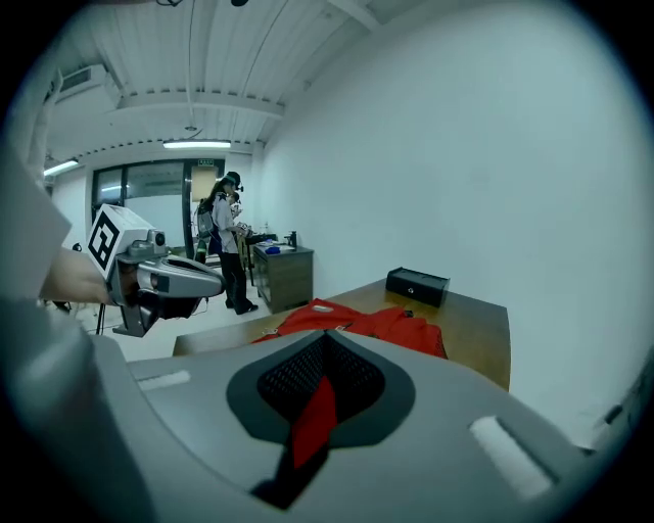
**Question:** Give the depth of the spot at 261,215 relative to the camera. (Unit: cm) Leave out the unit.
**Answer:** 295.8

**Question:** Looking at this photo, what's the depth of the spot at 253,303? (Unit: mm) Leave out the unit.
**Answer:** 1831

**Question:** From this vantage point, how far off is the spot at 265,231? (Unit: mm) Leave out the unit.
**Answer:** 2667

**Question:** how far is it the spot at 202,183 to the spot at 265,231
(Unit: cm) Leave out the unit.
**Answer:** 206.8

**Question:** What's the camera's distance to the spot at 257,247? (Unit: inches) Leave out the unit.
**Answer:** 64.7

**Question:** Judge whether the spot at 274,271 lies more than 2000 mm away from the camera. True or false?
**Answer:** False.

